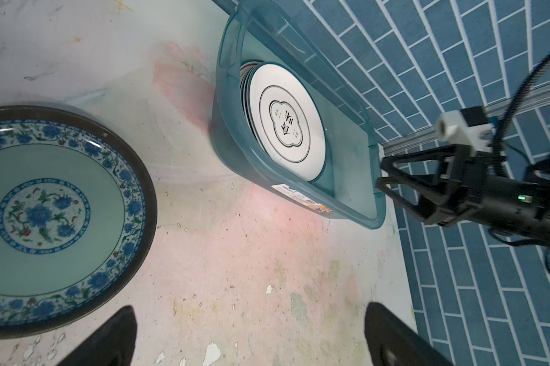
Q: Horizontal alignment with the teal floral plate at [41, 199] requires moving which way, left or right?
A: left
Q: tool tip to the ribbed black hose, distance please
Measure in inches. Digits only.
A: 13.4
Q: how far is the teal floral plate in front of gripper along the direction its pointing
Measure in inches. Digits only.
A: 3.6
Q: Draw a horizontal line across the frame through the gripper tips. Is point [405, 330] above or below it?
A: below
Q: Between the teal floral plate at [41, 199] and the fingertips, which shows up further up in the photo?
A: the teal floral plate at [41, 199]
